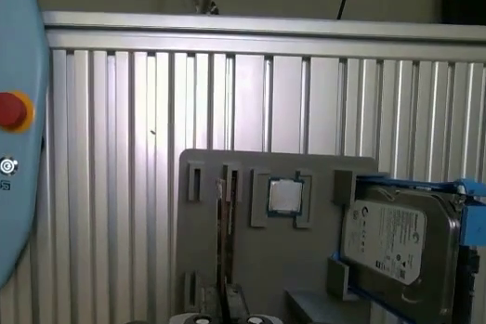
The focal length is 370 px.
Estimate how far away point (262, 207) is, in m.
0.365
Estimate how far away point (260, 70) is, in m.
0.371
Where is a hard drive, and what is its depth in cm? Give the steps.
Pixel: (402, 241)
Endpoints: (402, 317), (417, 184)
Span in the image = √((417 − 402)² + (317 − 184)²) = 134 px
Real span ≈ 10.4 cm
Depth = focal length × real span / span in the image = 370 × 10.4 / 134 = 28.7 cm
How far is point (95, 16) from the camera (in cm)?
35.2
